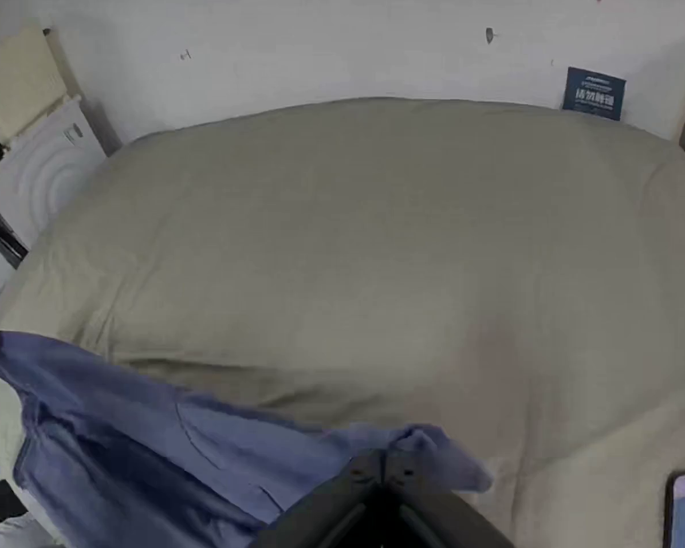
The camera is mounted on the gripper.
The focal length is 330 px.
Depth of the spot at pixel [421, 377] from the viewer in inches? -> 11.7 inches
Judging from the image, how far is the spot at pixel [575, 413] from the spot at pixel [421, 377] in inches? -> 6.2 inches
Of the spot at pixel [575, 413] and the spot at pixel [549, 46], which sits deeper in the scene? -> the spot at pixel [549, 46]
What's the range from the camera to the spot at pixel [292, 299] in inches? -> 15.7 inches
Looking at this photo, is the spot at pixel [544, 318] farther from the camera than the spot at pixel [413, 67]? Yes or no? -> no
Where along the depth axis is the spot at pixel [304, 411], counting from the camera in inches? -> 11.8 inches
